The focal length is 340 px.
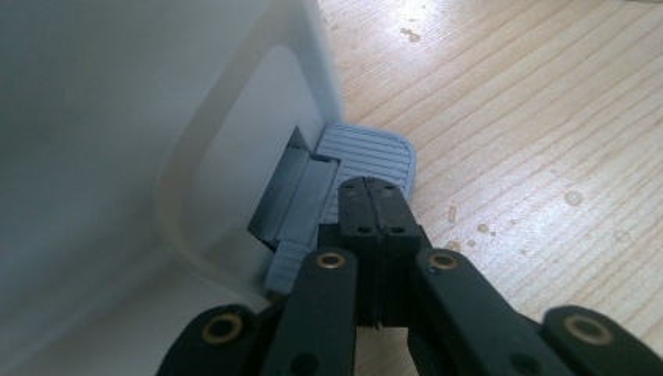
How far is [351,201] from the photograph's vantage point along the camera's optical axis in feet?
0.30

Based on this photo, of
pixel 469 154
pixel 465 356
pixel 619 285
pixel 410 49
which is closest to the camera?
pixel 465 356

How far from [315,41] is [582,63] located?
11.4cm

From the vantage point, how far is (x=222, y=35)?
71 millimetres

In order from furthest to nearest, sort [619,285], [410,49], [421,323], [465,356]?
[410,49] > [619,285] > [421,323] > [465,356]

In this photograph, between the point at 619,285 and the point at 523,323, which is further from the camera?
the point at 619,285

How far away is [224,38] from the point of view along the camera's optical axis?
0.07m

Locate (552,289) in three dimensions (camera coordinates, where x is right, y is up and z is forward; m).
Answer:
(0.068, -0.031, 0.104)

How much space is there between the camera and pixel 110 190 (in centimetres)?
6.0

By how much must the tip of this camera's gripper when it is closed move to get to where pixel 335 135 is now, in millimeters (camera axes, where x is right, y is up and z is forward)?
(-8, 28, 22)

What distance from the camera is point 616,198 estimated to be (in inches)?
4.39

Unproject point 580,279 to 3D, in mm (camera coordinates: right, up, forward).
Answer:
(76, -28, 103)

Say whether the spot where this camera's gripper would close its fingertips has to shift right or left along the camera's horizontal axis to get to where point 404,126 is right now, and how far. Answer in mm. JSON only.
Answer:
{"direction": "right", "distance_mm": 22}

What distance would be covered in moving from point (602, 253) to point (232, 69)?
0.12 meters

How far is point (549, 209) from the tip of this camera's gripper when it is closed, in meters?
0.07

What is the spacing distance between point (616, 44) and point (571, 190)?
74mm

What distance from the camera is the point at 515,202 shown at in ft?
0.39

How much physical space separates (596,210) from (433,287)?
85 millimetres

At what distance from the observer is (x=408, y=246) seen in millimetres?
77

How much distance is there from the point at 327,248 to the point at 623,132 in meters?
0.12

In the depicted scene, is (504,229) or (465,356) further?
(504,229)

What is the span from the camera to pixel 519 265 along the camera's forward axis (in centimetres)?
10.9

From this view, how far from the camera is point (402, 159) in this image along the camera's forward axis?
0.12m

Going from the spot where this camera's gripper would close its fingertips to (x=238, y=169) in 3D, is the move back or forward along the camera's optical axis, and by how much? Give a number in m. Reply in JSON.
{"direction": "back", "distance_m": 0.022}

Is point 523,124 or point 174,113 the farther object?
point 523,124

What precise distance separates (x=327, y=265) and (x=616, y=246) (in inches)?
3.78

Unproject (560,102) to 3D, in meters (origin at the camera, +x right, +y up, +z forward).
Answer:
(0.091, 0.034, 0.134)
